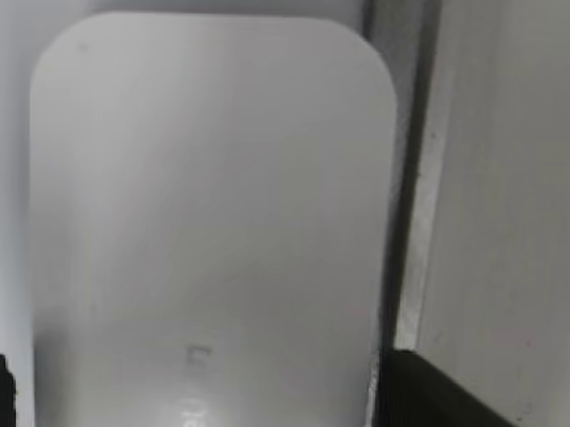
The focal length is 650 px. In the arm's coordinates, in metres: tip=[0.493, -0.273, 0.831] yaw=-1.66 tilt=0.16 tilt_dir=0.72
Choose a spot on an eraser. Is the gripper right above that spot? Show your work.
Eraser: pixel (210, 310)
Spot straight below the gripper: (194, 389)
Offset right in the image: about 0.003 m
Offset up in the image: about 0.015 m
Image right, in the arm's axes = (cos(yaw), sin(yaw)) = (cos(-1.66), sin(-1.66)) = (-0.089, -0.996)
Image up, in the arm's axes = (-sin(yaw), cos(yaw)) = (0.996, -0.089)
Move = offset right * image right + offset up * image up = 0.003 * (-0.089, -0.996) + 0.015 * (0.996, -0.089) = (0.015, -0.004) m
Target = tip + move = (0.493, -0.273) + (0.015, -0.004) = (0.508, -0.277) m
Distance to move = sqrt(0.015^2 + (-0.004)^2) = 0.016 m
Lined up (within 0.02 m)? 0.016 < 0.02, so yes
